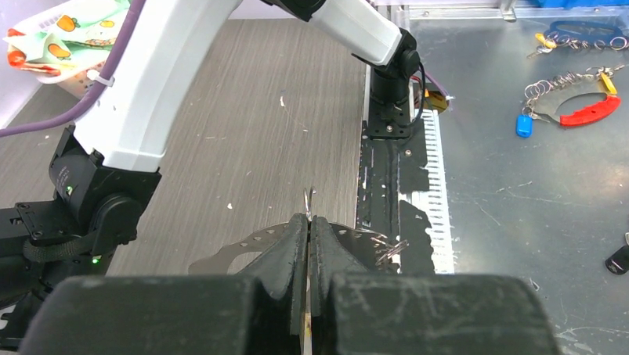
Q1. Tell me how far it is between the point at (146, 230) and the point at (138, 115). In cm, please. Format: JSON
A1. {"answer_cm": 30}

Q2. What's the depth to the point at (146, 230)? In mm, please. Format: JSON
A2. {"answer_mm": 504}

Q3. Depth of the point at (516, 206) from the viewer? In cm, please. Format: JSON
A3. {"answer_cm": 47}

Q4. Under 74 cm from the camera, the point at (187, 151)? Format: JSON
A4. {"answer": true}

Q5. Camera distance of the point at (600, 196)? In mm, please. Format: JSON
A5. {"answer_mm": 470}

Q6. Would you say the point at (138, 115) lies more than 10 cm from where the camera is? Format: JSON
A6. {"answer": true}

